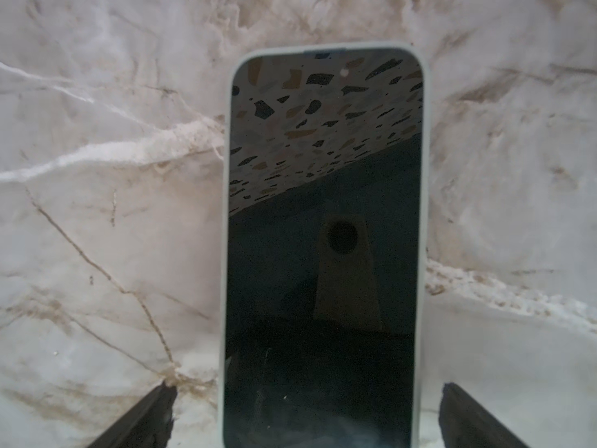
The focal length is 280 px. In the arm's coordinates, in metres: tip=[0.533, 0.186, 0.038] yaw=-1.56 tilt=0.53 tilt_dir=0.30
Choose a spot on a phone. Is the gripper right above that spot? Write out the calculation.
Phone: at (325, 206)
Going straight down, the gripper lands at: (307, 387)
Gap right in the image ≈ 0.007 m
Gap up in the image ≈ 0.063 m
Image right, in the arm's axes = (cos(yaw), sin(yaw)) = (cos(-1.56), sin(-1.56)) = (0.011, -1.000)
Image up, in the arm's axes = (-sin(yaw), cos(yaw)) = (1.000, 0.011)
Move = gap right × image right + gap up × image up = 0.007 × (0.011, -1.000) + 0.063 × (1.000, 0.011) = (0.063, -0.006) m
Goal = tip + move = (0.533, 0.186) + (0.063, -0.006) = (0.596, 0.180) m
Length of the move = √(0.063² + (-0.006)²) = 0.063 m
Lined up (within 0.02 m)? 0.063 ≥ 0.02, so no
